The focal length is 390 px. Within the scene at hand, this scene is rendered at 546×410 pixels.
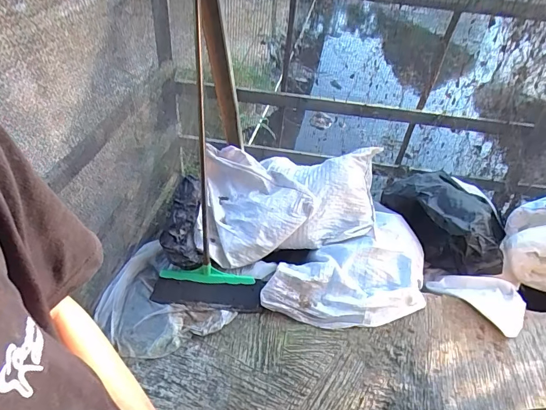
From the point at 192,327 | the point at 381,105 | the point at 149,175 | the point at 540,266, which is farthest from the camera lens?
the point at 381,105

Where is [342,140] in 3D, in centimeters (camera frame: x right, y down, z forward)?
(40.6, -37.5, 224.9)

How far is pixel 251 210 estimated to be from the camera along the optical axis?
4.939 feet

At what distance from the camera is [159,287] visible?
1.428m

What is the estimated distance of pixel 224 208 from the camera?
1550 mm

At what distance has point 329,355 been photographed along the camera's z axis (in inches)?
50.88

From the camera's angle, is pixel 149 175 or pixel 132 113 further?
pixel 149 175

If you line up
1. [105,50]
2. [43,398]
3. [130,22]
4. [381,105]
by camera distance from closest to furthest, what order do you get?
[43,398] → [105,50] → [130,22] → [381,105]

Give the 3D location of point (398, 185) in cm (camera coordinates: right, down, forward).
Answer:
(55.7, -8.5, 172.3)

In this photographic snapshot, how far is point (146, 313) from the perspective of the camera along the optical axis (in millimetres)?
1370

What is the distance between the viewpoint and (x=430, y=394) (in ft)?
3.948

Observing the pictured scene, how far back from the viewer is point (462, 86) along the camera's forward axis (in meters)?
1.901

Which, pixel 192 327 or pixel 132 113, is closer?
pixel 132 113

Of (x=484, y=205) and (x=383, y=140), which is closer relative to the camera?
(x=484, y=205)

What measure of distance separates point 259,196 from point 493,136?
1408mm

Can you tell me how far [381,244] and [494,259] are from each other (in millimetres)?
487

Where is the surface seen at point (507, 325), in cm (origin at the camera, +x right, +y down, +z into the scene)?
(83.1, 42.8, 137.5)

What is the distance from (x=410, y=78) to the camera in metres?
2.015

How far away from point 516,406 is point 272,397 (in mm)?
740

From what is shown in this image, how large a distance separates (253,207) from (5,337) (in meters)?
1.291

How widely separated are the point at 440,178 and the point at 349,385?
38.85 inches

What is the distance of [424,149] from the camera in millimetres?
2186

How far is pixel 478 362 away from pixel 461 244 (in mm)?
463
